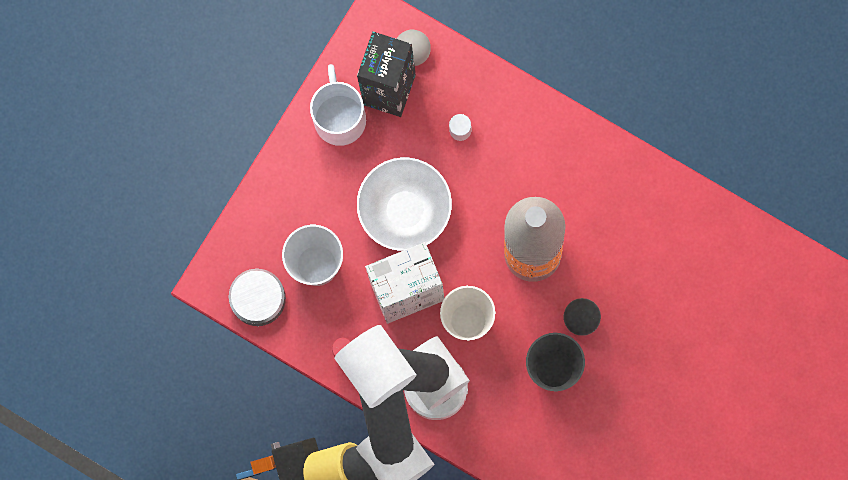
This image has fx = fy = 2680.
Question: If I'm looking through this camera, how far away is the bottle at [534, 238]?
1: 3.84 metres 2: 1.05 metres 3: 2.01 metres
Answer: 1: 3.84 metres

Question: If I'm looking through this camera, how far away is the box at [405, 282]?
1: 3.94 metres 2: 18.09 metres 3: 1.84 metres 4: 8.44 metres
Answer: 1: 3.94 metres

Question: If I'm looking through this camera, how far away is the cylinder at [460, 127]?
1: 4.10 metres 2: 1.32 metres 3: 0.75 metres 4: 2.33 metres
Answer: 1: 4.10 metres

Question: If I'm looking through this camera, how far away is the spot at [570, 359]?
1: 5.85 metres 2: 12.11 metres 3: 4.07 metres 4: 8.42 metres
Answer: 3: 4.07 metres

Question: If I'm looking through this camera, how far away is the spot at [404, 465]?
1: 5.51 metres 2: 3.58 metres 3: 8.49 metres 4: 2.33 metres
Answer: 2: 3.58 metres

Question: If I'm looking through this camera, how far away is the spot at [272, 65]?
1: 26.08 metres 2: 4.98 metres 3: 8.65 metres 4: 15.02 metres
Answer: 2: 4.98 metres

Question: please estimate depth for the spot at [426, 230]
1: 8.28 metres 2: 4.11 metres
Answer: 2: 4.11 metres

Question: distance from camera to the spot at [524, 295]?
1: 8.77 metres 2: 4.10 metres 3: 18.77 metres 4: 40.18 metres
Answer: 2: 4.10 metres

